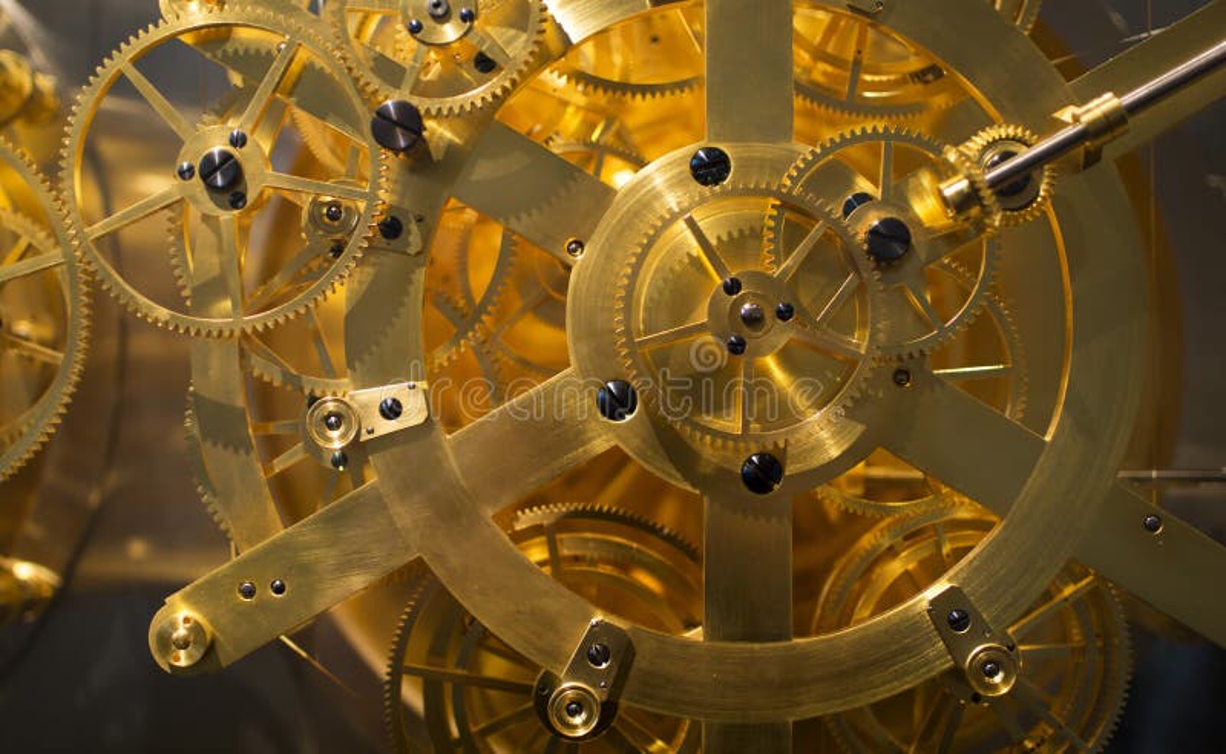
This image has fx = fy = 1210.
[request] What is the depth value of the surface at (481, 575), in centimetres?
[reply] About 38.9cm
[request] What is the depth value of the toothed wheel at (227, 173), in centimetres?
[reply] About 37.8cm
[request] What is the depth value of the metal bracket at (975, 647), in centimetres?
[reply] About 39.0cm
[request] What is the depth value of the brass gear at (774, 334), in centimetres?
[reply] About 37.2cm
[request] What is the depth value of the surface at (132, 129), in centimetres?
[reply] About 46.6cm
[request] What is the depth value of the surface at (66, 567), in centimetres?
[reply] About 46.0cm
